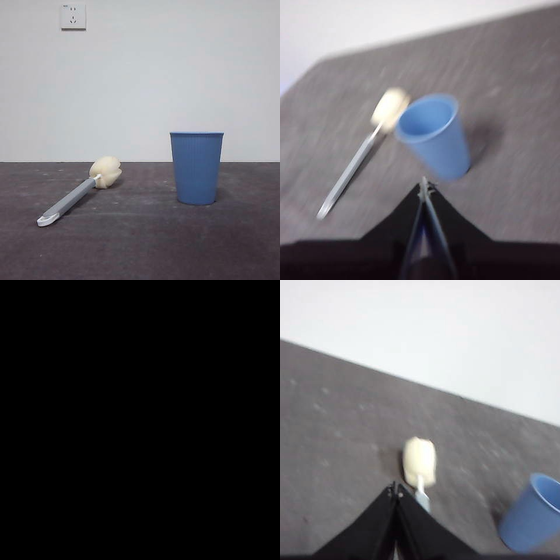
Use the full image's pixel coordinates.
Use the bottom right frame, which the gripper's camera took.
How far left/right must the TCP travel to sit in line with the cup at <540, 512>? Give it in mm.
Just about 201 mm to the right.
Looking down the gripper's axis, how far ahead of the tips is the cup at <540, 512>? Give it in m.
0.270 m in the pointing direction.
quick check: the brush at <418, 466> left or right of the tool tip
I'm going with right.
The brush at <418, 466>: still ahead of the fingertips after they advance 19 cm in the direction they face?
yes
